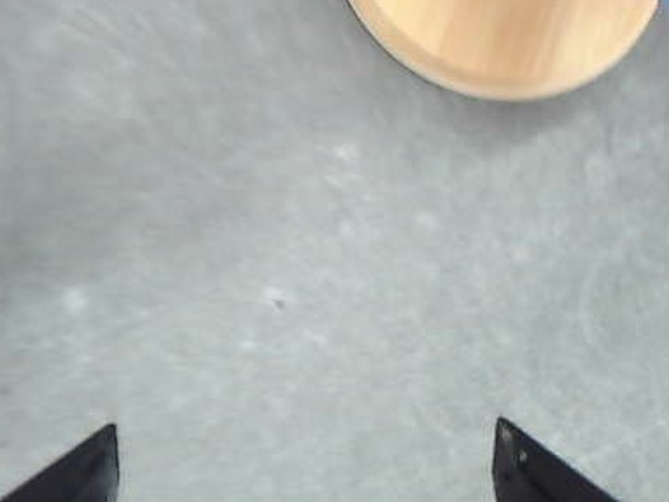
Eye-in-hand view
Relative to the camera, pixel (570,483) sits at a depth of 10.7 centimetres.
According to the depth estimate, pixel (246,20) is 33.9 centimetres from the camera.
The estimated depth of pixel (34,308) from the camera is 31.0 centimetres.
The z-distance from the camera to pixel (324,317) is 32.8 centimetres.
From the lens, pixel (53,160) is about 31.8 centimetres away.
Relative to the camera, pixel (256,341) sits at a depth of 32.3 centimetres.
